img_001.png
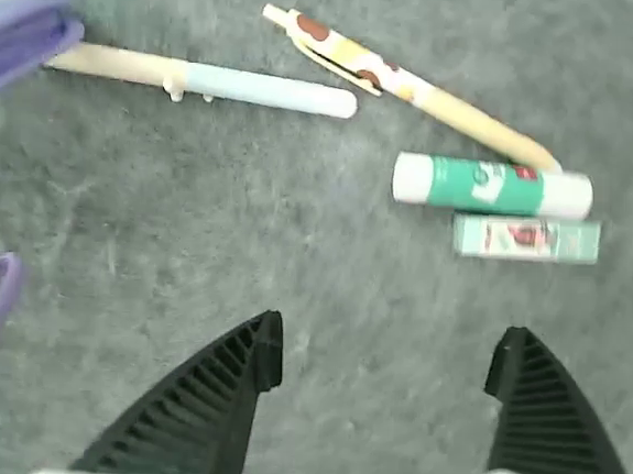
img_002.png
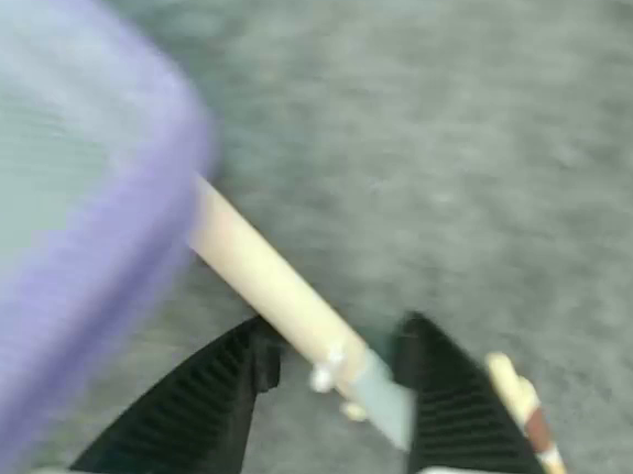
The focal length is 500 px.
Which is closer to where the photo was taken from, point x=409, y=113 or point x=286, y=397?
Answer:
It looks like point x=409, y=113 is nearer.
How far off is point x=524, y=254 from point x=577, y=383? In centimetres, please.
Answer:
About 4.5 centimeters.
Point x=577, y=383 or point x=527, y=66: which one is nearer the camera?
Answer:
Looks like point x=527, y=66.
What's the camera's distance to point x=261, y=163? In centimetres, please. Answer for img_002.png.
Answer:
It's about 11.9 centimeters away.
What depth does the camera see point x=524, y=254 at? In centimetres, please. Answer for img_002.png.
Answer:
I'd estimate 12.9 centimeters.
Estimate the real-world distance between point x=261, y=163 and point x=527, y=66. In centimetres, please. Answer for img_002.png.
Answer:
Approximately 6.3 centimeters.
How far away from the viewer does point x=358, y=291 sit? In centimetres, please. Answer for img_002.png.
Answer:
I'd say 13.0 centimeters.
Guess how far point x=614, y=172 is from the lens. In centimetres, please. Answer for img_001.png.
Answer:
22.7 centimeters from the camera.
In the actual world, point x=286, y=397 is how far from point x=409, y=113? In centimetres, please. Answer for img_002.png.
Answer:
Looks like 8.6 centimeters.
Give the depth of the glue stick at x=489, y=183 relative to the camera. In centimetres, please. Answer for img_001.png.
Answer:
Roughly 21.6 centimeters from the viewpoint.
